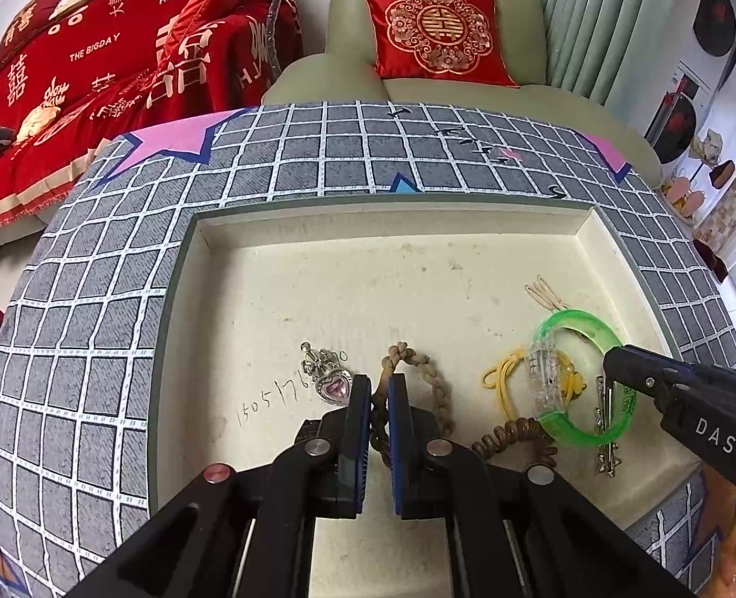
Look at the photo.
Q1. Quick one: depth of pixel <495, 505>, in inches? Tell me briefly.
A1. The camera is 2.1in from pixel <495, 505>.

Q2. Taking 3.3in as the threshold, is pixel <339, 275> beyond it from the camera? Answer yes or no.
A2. Yes

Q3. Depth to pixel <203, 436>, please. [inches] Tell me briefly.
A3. 5.2in.

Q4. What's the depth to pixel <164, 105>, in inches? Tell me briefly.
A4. Roughly 21.9in.

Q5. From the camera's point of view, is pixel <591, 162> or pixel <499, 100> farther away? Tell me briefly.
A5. Pixel <499, 100> sits farther back.

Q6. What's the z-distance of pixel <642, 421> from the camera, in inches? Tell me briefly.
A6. It's roughly 5.6in from the lens.

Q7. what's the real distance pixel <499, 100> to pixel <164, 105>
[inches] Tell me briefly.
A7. It comes to 32.1in.

